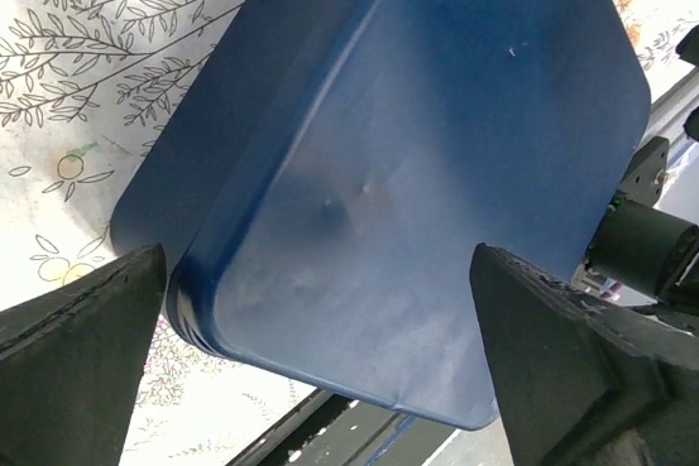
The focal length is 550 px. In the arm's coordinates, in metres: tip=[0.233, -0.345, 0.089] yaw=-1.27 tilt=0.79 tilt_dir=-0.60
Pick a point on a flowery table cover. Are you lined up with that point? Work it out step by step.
Flowery table cover: pixel (15, 8)
Going straight down, the gripper lands at: (307, 251)
Gap right in the image ≈ -0.049 m
Gap up in the image ≈ 0.063 m
Image right, in the arm's axes = (cos(yaw), sin(yaw)) = (cos(-1.27), sin(-1.27)) = (0.296, -0.955)
Image up, in the arm's axes = (-sin(yaw), cos(yaw)) = (0.955, 0.296)
Move = gap right × image right + gap up × image up = -0.049 × (0.296, -0.955) + 0.063 × (0.955, 0.296) = (0.046, 0.065) m
Target = tip + move = (0.233, -0.345) + (0.046, 0.065) = (0.279, -0.280) m
Length of the move = √(0.046² + 0.065²) = 0.080 m
Lined up (within 0.02 m)? 0.080 ≥ 0.02, so no
